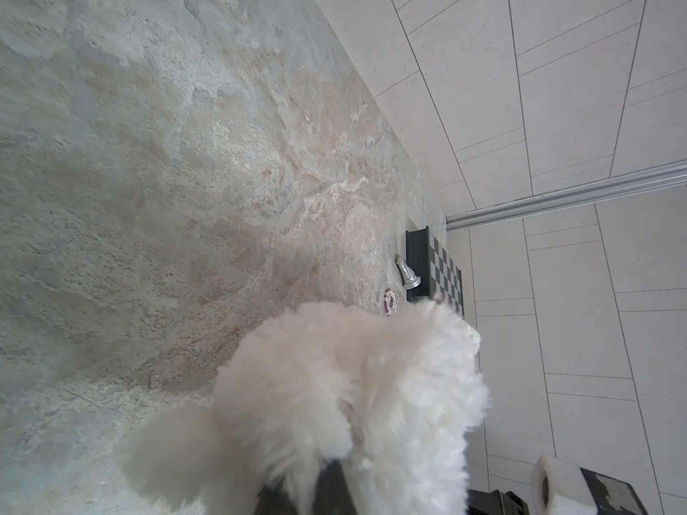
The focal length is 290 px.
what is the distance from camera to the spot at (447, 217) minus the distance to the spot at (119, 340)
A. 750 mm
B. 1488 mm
A.
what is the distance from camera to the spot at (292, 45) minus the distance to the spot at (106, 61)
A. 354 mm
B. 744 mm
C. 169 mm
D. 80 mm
C.
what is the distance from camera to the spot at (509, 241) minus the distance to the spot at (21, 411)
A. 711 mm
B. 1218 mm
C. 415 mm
A.
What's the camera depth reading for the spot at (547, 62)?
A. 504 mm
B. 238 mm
A.
